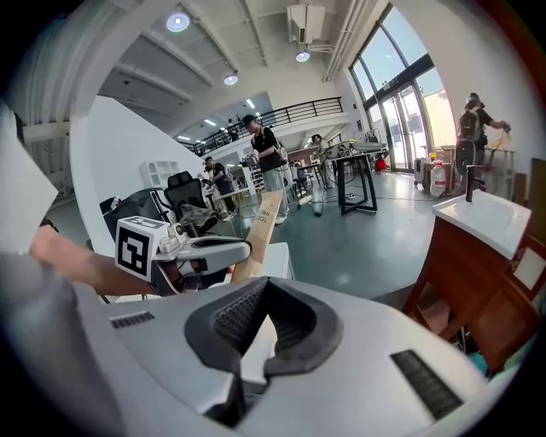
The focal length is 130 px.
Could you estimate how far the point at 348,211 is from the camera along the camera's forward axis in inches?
64.91

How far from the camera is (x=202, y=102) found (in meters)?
4.648

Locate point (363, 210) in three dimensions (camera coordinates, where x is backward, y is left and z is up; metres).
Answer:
(-1.563, -1.260, 0.066)

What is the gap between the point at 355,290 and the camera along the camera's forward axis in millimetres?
644

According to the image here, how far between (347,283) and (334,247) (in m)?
0.425

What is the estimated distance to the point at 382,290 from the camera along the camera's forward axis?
555mm

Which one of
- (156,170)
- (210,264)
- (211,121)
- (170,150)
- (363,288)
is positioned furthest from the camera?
(211,121)

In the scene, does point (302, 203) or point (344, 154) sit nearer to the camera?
point (344, 154)

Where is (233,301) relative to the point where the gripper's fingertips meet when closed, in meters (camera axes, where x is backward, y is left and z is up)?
(0.033, 0.018, -0.004)

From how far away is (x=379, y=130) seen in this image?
3.012 metres

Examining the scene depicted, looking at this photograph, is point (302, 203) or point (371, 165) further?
point (371, 165)

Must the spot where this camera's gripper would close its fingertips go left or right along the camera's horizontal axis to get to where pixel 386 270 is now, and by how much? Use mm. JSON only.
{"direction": "right", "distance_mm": 788}

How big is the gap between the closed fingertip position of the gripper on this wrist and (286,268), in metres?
0.284

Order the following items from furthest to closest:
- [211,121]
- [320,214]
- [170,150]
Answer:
[211,121] > [170,150] > [320,214]

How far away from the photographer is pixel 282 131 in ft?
16.900

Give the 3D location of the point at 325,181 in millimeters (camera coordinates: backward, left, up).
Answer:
(-3103, -1375, 866)

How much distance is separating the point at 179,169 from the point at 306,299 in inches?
158.43

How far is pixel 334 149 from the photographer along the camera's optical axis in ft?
4.520

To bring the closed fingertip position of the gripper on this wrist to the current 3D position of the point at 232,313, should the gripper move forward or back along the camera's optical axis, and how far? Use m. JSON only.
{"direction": "back", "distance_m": 0.036}

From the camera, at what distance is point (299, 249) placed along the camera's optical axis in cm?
123.2

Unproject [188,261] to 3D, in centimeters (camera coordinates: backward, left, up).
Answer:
(-14.9, 11.1, -6.2)

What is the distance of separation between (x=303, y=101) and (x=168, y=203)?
6521mm

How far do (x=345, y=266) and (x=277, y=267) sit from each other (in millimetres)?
761

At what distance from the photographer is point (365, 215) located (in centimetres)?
142.9

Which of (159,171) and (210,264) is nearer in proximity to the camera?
(210,264)

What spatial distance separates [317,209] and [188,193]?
195.0 centimetres

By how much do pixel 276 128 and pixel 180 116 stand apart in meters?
5.090
